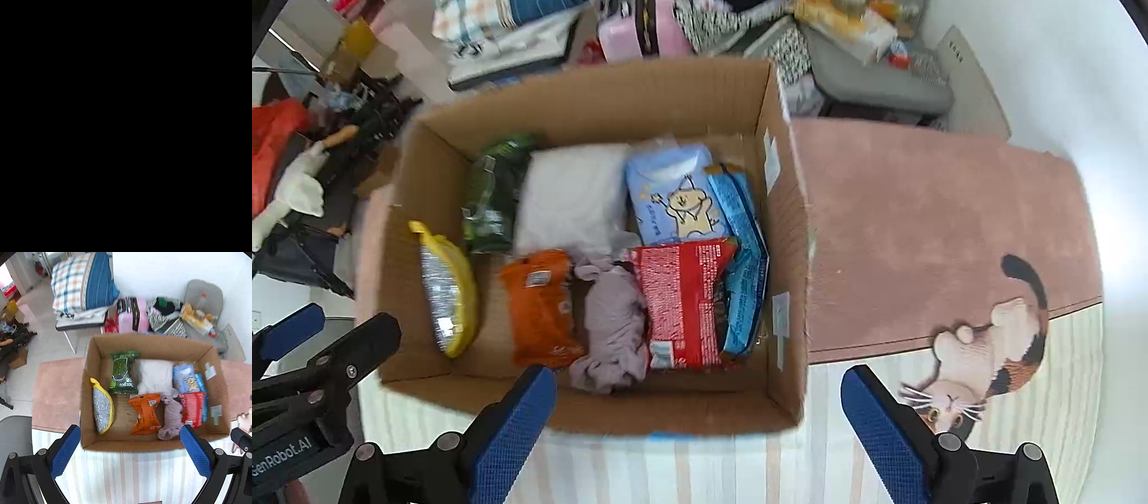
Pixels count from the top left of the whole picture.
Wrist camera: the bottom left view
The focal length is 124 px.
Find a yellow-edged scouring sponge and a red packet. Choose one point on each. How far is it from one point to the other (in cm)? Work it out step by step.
Yellow-edged scouring sponge: at (102, 406), depth ≈ 27.7 cm
Red packet: at (193, 408), depth ≈ 27.7 cm
Offset across the image ≈ 21.9 cm
Depth offset = 27.7 - 27.7 = 0.0 cm
Total distance = sqrt(offset across the image^2 + depth offset^2) = sqrt(21.9^2 + 0.0^2) = 21.9 cm
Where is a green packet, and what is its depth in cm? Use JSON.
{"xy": [123, 373], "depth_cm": 29.6}
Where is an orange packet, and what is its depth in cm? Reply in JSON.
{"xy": [145, 414], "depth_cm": 27.4}
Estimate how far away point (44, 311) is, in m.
1.431
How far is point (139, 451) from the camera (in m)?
0.198
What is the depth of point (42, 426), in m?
0.306
